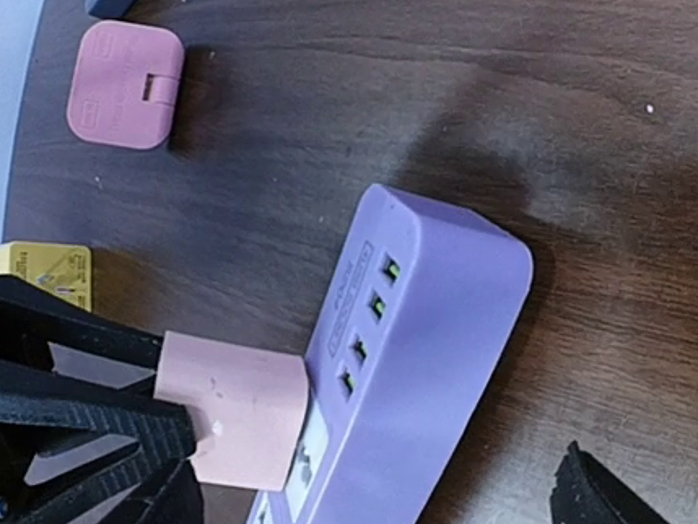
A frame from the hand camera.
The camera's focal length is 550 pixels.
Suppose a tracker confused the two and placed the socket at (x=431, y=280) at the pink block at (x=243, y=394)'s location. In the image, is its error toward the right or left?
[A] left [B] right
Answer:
[A]
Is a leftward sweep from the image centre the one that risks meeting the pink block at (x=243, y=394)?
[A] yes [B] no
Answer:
[A]
